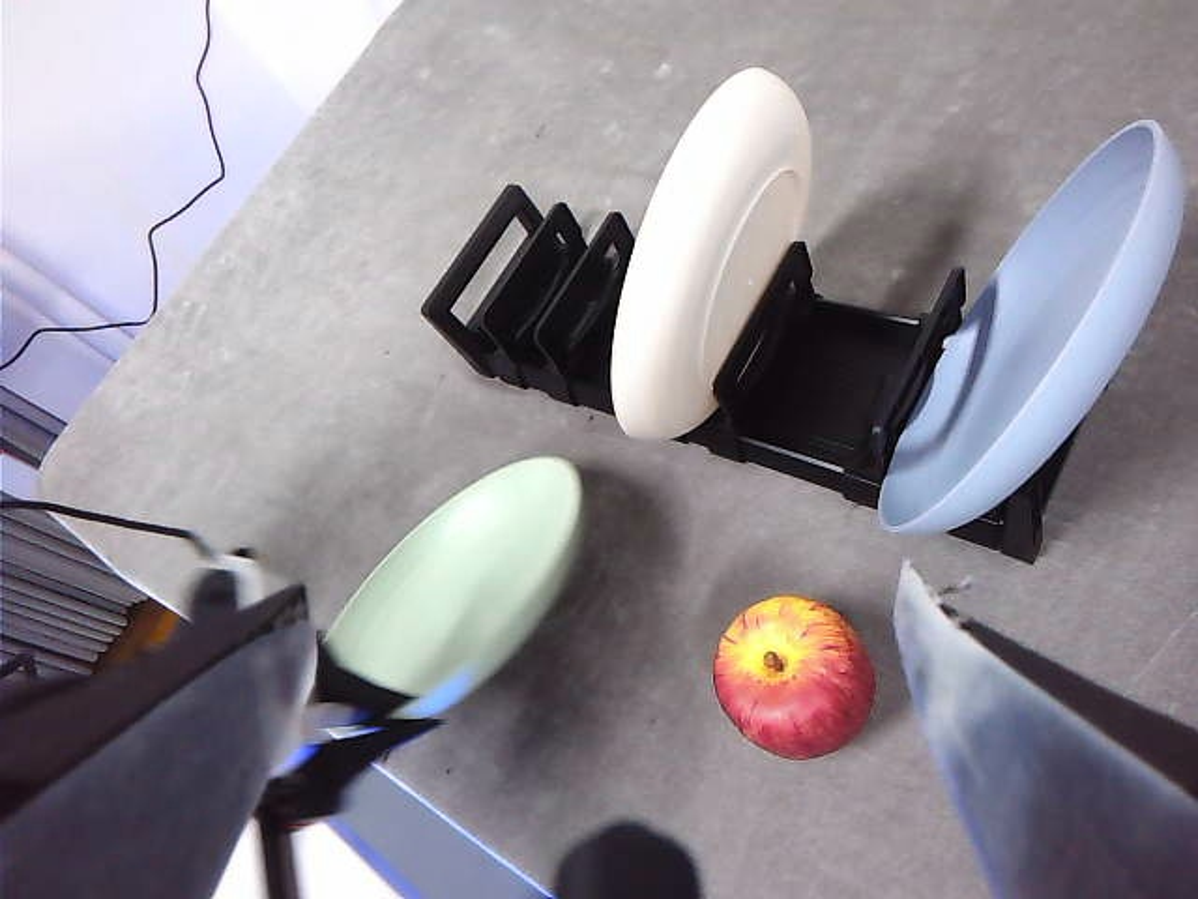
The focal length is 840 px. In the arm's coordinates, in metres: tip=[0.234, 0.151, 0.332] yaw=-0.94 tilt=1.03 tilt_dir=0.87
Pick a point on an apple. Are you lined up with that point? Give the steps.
Apple: pixel (792, 678)
Going straight down, the gripper lands at: (865, 895)
Error right in the image ≈ -0.011 m
Error up in the image ≈ 0.077 m
Image right, in the arm's axes = (cos(yaw), sin(yaw)) = (cos(-0.94), sin(-0.94)) = (0.590, -0.808)
Image up, in the arm's axes = (-sin(yaw), cos(yaw)) = (0.808, 0.590)
Move = error right * image right + error up * image up = -0.011 * (0.590, -0.808) + 0.077 * (0.808, 0.590) = (0.056, 0.054) m
Target = tip + move = (0.234, 0.151) + (0.056, 0.054) = (0.290, 0.205) m
Distance to move = sqrt(0.056^2 + 0.054^2) = 0.078 m
Lined up (within 0.02 m)? 0.078 >= 0.02, so no
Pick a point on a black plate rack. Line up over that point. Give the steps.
Black plate rack: pixel (820, 379)
Going straight down, the gripper lands at: (865, 895)
Error right in the image ≈ 0.021 m (as if seen from straight overhead; perspective puts the point's pixel left of the landing spot)
Error up in the image ≈ 0.277 m
Image right, in the arm's axes = (cos(yaw), sin(yaw)) = (cos(-0.94), sin(-0.94)) = (0.590, -0.808)
Image up, in the arm's axes = (-sin(yaw), cos(yaw)) = (0.808, 0.590)
Move = error right * image right + error up * image up = 0.021 * (0.590, -0.808) + 0.277 * (0.808, 0.590) = (0.236, 0.146) m
Target = tip + move = (0.234, 0.151) + (0.236, 0.146) = (0.470, 0.297) m
Distance to move = sqrt(0.236^2 + 0.146^2) = 0.278 m
Lined up before moving (within 0.02 m)? 0.278 >= 0.02, so no
